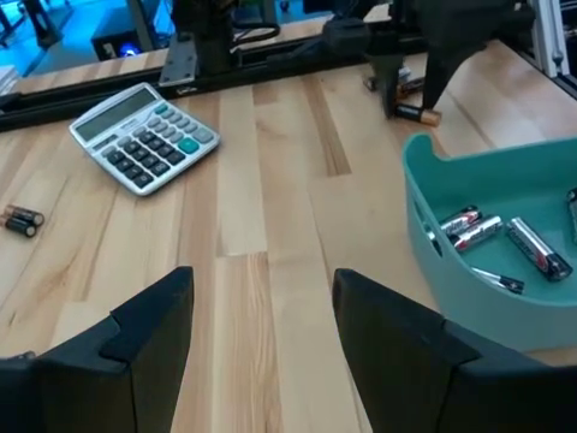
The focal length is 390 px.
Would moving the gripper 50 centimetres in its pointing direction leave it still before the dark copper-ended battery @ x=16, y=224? No
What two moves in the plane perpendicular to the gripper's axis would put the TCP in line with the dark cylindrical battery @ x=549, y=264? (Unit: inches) Right 7.9 inches, down 2.4 inches
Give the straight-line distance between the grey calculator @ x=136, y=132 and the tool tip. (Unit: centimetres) Approx. 38.9 centimetres
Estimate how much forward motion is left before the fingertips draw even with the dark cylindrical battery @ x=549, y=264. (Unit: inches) Approx. 5.4 inches
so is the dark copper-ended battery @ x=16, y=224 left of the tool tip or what Yes
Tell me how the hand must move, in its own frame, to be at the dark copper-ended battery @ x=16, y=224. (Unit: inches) Left 9.4 inches, down 3.4 inches, forward 11.2 inches
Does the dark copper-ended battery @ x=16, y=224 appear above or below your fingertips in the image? Above
